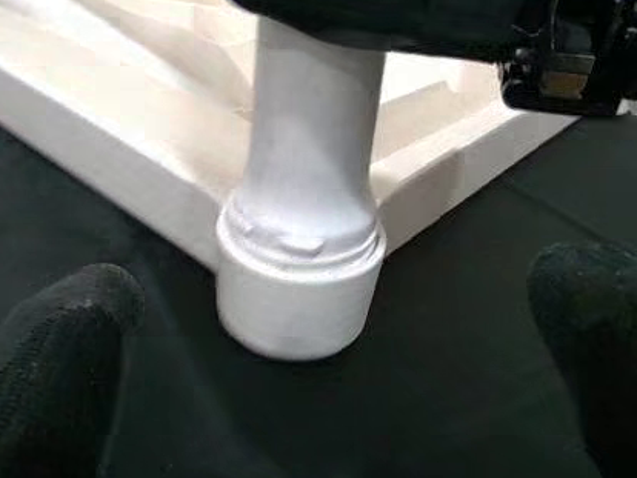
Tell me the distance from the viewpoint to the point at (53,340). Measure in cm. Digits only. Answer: 7.4
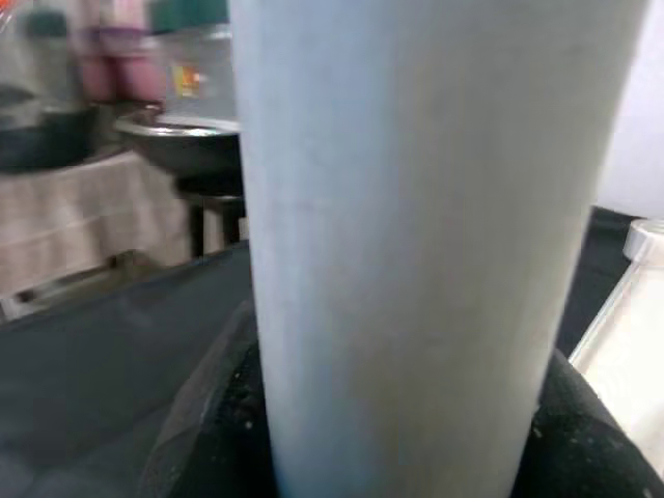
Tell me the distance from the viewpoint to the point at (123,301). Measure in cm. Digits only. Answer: 34.1
